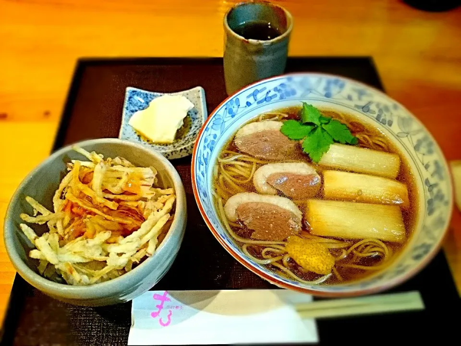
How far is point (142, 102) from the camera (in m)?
0.43
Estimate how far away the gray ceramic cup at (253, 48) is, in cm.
39.0
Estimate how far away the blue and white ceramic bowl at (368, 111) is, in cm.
34.0
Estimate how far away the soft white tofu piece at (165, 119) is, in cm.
42.3
